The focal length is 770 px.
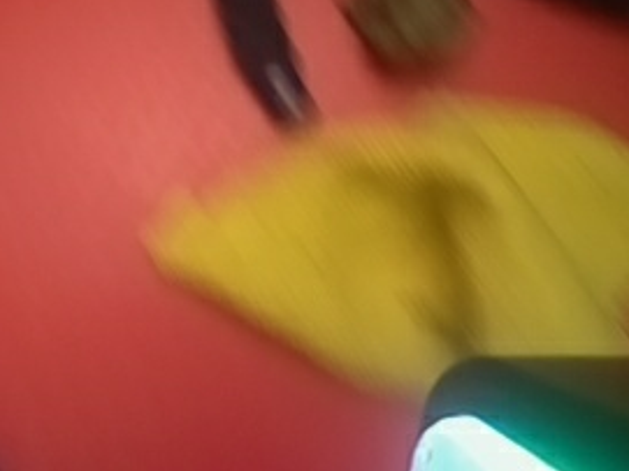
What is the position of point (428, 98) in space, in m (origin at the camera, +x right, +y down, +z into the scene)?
(0.034, -0.040, 0.236)

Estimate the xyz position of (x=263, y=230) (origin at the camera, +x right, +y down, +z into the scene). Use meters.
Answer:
(-0.013, -0.001, 0.204)

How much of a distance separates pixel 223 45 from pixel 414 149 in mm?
73

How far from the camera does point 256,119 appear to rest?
229mm

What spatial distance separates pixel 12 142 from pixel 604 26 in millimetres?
181

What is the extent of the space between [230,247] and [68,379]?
0.205ft

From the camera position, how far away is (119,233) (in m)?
0.22

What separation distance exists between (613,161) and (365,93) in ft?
0.23

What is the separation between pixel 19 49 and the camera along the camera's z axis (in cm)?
21.8

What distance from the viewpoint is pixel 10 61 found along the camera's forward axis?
218 mm

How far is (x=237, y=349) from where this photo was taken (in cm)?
22.5

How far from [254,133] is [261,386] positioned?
73 millimetres

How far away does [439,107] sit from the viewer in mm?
237

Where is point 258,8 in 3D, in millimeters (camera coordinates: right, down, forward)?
(-15, -66, 224)

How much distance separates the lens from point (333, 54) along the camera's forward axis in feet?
0.76

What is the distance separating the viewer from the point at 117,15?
0.22 meters

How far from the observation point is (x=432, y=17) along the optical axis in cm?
21.3

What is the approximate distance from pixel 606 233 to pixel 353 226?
0.239ft
